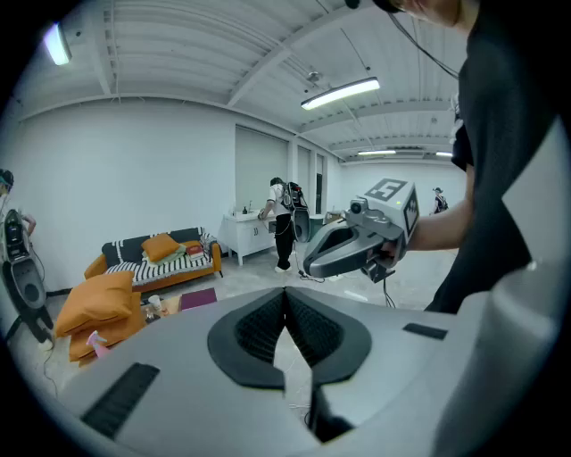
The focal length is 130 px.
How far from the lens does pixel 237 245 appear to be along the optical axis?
211.6 cm

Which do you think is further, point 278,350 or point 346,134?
point 346,134

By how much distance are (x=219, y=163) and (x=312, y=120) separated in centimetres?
236.9

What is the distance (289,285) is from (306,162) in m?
3.58

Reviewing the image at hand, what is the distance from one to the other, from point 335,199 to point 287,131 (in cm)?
304.6

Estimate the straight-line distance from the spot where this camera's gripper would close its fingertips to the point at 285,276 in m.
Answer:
1.93

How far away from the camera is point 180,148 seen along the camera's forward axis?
63.14 inches

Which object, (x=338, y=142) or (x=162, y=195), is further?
(x=338, y=142)

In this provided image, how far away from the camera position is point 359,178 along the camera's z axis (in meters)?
4.52

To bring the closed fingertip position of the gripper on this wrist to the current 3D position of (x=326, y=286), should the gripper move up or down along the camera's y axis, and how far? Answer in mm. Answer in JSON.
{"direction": "down", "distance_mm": 768}

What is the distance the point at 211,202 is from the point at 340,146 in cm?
418.9

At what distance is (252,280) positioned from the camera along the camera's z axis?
70.50 inches

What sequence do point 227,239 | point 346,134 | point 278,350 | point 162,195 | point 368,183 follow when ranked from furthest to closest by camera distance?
point 368,183
point 346,134
point 227,239
point 162,195
point 278,350

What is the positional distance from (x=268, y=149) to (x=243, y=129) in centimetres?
75.5

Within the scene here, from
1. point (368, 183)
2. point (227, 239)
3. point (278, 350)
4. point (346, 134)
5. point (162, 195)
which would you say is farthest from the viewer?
point (368, 183)

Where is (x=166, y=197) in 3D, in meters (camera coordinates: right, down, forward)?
(-1.737, -0.406, 1.612)

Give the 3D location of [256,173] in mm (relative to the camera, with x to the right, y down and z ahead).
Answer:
(-585, -1128, 2813)

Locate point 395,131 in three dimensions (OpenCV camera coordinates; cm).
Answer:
(288.5, -240.0, 242.6)

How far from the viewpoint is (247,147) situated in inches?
99.93

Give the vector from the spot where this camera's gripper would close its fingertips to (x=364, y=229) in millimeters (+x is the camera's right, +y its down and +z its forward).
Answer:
(103, -47, 58)

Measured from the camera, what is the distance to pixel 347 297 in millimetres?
1423

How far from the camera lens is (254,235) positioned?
7.512ft

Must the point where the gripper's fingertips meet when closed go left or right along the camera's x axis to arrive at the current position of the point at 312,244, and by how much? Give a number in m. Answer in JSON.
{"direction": "right", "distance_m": 0.033}

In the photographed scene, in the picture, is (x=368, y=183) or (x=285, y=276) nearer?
(x=285, y=276)

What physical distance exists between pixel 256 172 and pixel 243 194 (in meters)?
0.58

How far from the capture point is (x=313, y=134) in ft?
10.87

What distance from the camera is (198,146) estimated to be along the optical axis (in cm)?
178.3
